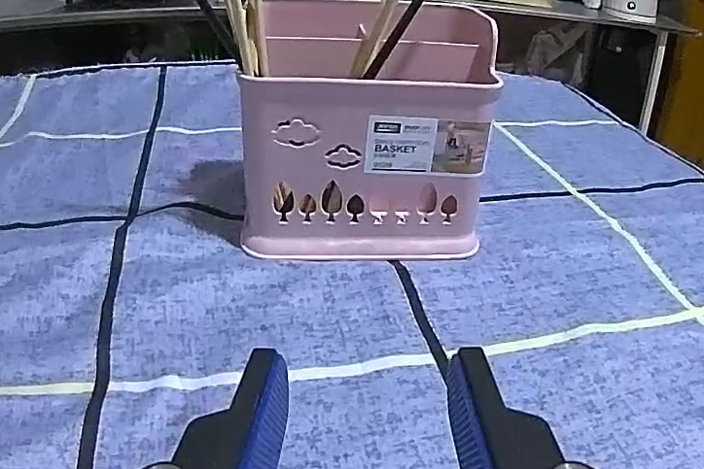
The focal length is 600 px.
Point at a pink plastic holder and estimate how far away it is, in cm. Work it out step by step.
Position in the image: (355, 168)
Edges: (242, 126), (489, 132)
Size in the image = √((489 - 242)² + (132 - 126)²) = 247 px
Physical size ≈ 13.7 cm
Depth = focal length · physical size / size in the image = 600 · 13.7 / 247 = 33.3 cm
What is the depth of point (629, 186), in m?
0.47
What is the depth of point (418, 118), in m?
0.32
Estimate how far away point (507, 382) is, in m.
0.27
